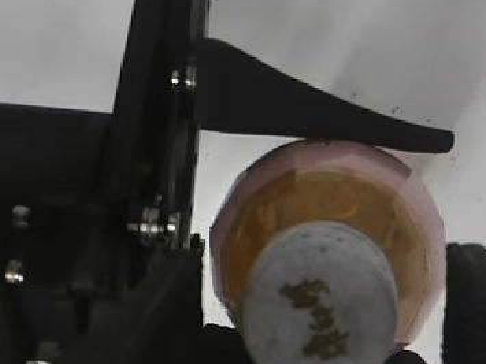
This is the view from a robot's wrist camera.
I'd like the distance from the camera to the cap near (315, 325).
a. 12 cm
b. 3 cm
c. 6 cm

a

